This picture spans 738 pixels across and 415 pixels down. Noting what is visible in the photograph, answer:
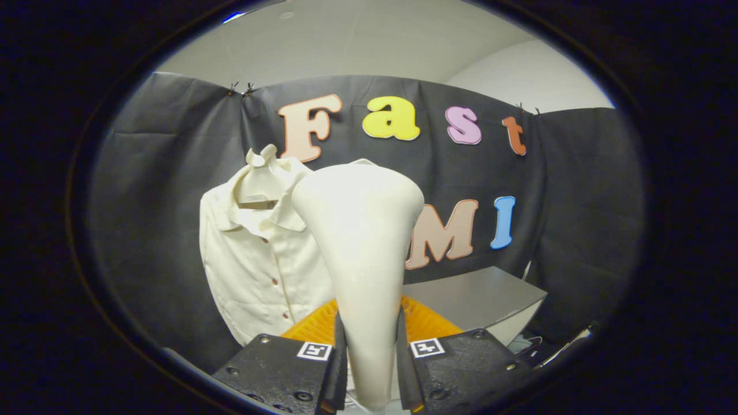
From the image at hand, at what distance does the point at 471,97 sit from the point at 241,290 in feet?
4.125

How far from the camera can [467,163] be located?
2.365 ft

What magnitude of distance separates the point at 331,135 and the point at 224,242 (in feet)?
1.882

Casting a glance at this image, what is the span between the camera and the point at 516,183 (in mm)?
758

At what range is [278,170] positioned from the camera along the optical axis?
33.5 cm

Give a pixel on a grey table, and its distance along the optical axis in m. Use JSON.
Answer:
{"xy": [478, 297], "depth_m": 0.451}

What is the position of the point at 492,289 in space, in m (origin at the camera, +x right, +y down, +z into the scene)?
(0.399, 0.300, 0.483)

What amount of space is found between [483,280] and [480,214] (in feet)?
1.155

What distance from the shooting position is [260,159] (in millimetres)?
327

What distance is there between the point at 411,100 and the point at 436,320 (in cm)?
87.3

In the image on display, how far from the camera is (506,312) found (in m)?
0.333

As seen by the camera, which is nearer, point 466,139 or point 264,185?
point 264,185

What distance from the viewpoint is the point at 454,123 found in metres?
0.693

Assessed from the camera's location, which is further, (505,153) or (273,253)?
(505,153)

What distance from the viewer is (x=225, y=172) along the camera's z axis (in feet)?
1.746

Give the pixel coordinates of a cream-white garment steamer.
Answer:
(362,242)

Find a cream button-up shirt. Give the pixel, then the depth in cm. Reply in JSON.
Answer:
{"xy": [253, 259], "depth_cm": 30.4}

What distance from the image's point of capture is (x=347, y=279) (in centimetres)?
9.5

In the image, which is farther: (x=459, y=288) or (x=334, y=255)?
(x=459, y=288)

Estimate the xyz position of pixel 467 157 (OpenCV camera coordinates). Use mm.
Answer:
(411, -279, 717)
